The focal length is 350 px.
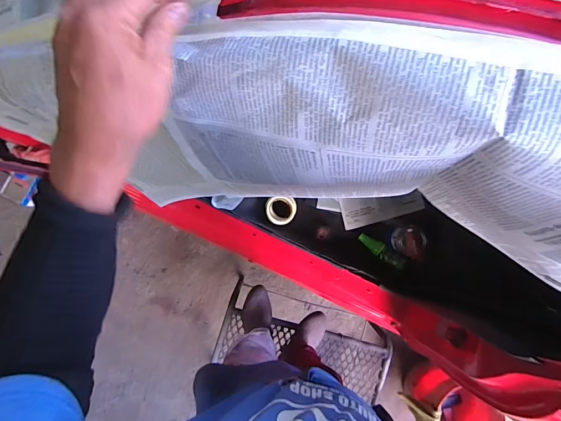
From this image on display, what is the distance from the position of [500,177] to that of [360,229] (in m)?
1.055

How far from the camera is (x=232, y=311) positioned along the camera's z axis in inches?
53.35

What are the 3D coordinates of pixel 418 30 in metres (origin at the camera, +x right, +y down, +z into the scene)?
(0.091, -0.118, 0.228)

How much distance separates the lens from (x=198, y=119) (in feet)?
1.012

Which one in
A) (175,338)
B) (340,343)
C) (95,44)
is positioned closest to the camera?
(95,44)

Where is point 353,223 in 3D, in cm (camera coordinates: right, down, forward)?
(27.3, 4.9, 130.1)

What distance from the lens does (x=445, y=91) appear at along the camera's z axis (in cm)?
22.0

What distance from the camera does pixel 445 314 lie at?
37.53 inches

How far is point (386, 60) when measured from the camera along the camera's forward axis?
227 millimetres

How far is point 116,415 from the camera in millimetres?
1749

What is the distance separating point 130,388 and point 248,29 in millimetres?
1993

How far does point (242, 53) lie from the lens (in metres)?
0.253

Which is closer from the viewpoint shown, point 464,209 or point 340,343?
point 464,209

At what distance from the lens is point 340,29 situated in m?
0.238

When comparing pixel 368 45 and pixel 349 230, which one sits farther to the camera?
pixel 349 230

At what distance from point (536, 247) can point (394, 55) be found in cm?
26.0

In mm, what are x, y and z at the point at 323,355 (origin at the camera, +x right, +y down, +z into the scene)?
(168, 569, 1360)

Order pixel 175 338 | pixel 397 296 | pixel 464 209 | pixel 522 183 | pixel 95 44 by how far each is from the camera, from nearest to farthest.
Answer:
pixel 95 44 → pixel 522 183 → pixel 464 209 → pixel 397 296 → pixel 175 338

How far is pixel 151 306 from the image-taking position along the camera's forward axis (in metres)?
1.775

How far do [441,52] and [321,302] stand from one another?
170.6cm

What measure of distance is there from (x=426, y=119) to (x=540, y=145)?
0.070 meters

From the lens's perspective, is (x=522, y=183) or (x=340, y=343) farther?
(x=340, y=343)

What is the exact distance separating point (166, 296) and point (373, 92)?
5.770 ft
